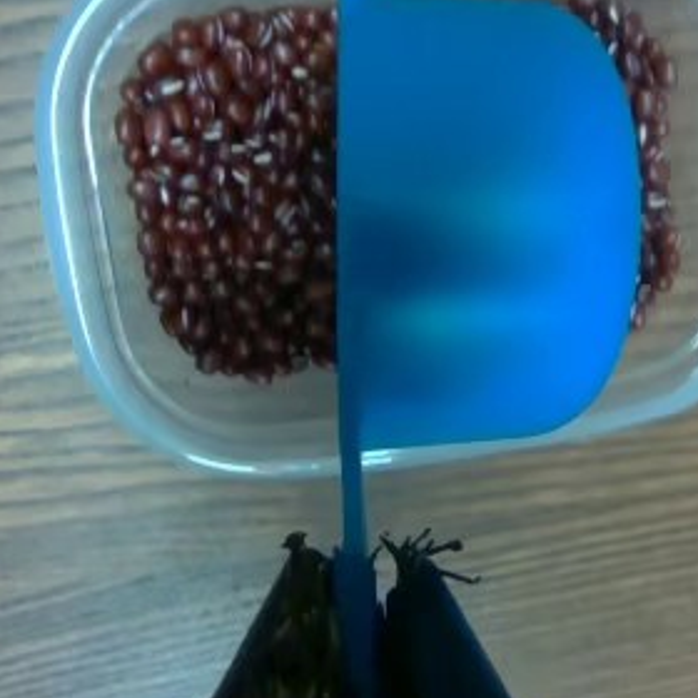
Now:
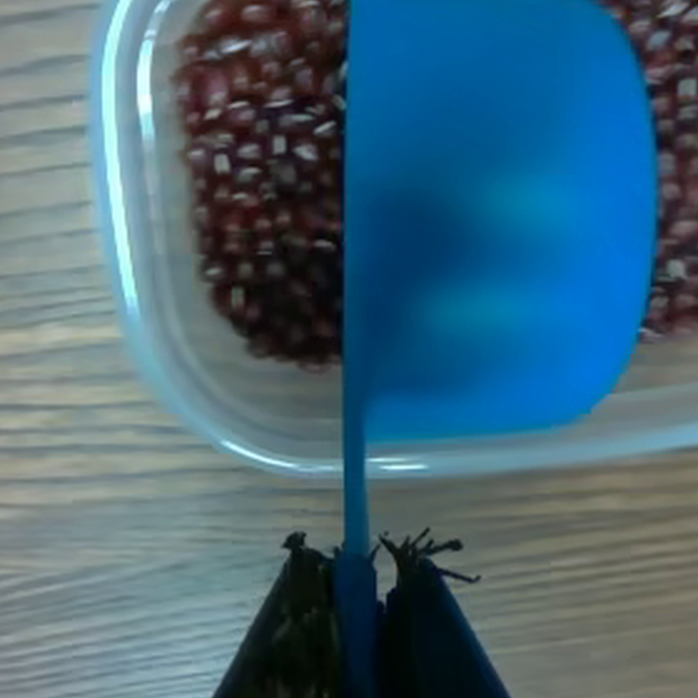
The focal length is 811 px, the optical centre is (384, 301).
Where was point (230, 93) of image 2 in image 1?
[169, 130]
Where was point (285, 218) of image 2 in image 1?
[225, 242]
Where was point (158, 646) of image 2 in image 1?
[129, 658]
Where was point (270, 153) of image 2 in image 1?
[210, 183]
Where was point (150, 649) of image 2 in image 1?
[122, 661]
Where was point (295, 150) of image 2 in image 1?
[233, 179]
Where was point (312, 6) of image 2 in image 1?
[240, 48]
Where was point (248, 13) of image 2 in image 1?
[182, 57]
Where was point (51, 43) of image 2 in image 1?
[1, 90]
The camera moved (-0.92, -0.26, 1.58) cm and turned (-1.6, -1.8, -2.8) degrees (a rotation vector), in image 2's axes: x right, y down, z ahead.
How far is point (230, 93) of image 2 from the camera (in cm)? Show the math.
In image 1: (169, 130)
Lens distortion: small
Corrected for the turn = (169, 130) rotated by (1.6, 1.8, 2.8) degrees = (204, 98)
Parallax in x = 204 − 230 = -26 px
Pixels from centre = 204 − 384 = -180 px
Depth = (focal length × move right − pixels from centre × move ahead) / parallax = (811 × (-0.92) − (-180) × 1.58) / (-26) = (-746.12 − (-284.4)) / (-26) = -461.72 / (-26) = 17.8 cm
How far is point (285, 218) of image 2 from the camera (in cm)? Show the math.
In image 1: (225, 242)
Lens distortion: small
Corrected for the turn = (225, 242) rotated by (1.6, 1.8, 2.8) degrees = (255, 213)
Parallax in x = 255 − 285 = -30 px
Pixels from centre = 255 − 384 = -129 px
Depth = (focal length × move right − pixels from centre × move ahead) / parallax = (811 × (-0.92) − (-129) × 1.58) / (-30) = (-746.12 − (-203.82)) / (-30) = -542.3 / (-30) = 18.1 cm
